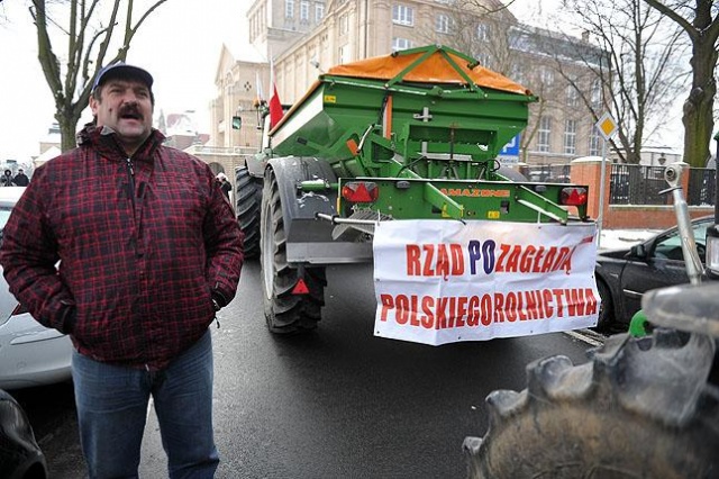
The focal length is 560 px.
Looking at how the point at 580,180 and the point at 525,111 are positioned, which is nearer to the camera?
the point at 525,111

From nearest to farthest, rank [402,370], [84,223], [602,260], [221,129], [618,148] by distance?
[84,223] → [402,370] → [602,260] → [618,148] → [221,129]

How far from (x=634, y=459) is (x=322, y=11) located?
79.2m

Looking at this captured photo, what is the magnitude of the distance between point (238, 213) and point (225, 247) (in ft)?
19.1

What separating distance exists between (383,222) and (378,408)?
1.39 m

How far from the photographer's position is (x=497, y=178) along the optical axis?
5312 millimetres

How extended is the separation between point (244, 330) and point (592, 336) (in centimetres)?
355

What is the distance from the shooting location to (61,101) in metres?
15.8

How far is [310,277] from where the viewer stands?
473cm

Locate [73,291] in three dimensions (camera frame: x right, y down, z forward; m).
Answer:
(-1.00, 0.18, 1.95)

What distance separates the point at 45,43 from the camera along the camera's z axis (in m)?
15.2

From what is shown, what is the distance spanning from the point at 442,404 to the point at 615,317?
9.10 ft

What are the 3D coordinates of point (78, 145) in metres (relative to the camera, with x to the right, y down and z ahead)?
(-1.03, -0.34, 2.04)

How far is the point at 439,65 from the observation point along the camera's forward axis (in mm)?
5125

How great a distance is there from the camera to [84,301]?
1918mm

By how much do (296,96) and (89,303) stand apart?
62.4 metres

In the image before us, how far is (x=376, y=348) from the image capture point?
202 inches

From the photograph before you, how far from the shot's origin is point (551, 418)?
4.28 ft

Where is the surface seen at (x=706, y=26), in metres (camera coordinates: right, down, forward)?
(8.24, -5.06, 13.21)

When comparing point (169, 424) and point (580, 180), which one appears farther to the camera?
point (580, 180)

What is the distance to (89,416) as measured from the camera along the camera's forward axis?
6.58 ft

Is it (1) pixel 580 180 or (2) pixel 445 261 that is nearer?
(2) pixel 445 261

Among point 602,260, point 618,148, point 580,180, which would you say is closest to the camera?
point 602,260
